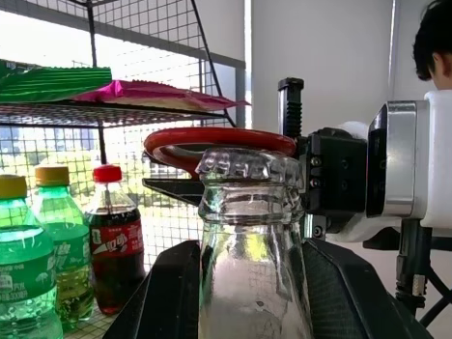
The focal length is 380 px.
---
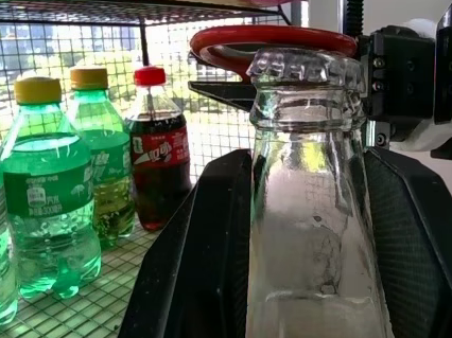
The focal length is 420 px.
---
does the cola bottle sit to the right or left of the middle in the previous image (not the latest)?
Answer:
Left
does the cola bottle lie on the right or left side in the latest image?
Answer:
Left
